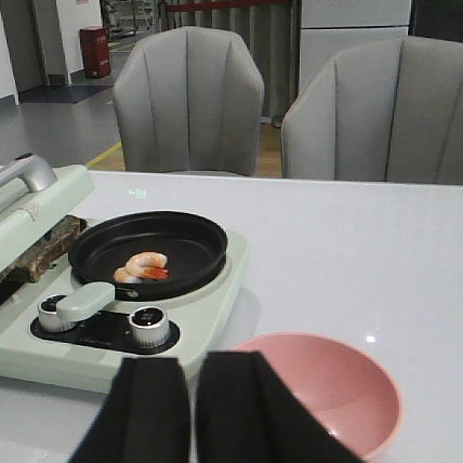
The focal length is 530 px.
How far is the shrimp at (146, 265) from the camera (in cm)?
53.0
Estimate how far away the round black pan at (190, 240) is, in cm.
53.7
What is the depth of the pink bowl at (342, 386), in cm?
37.6
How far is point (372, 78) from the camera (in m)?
1.250
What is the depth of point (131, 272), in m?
0.517
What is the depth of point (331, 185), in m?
0.873
